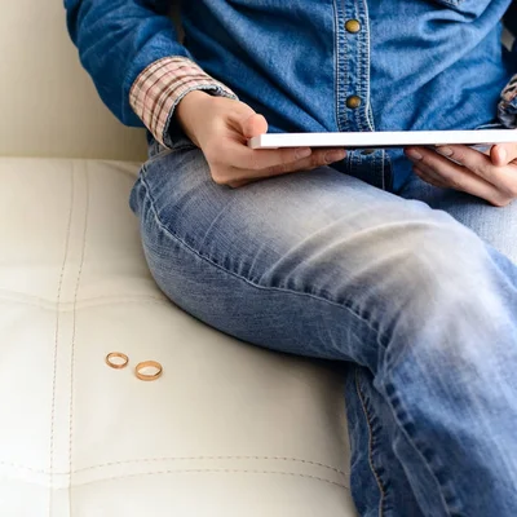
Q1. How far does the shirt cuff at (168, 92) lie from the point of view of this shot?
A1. 1.31 meters.

